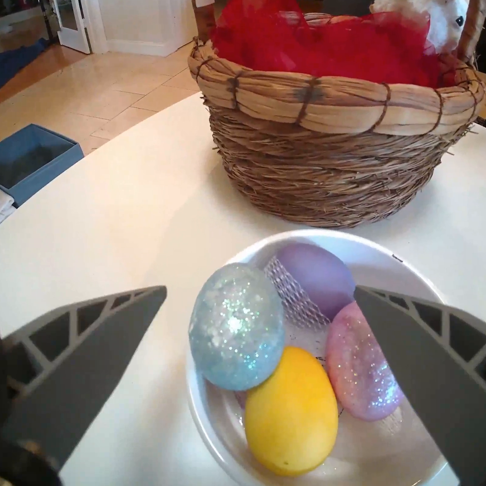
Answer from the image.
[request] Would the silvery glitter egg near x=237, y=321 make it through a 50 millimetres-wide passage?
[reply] yep
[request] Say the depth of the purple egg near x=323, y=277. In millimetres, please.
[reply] approx. 158 millimetres
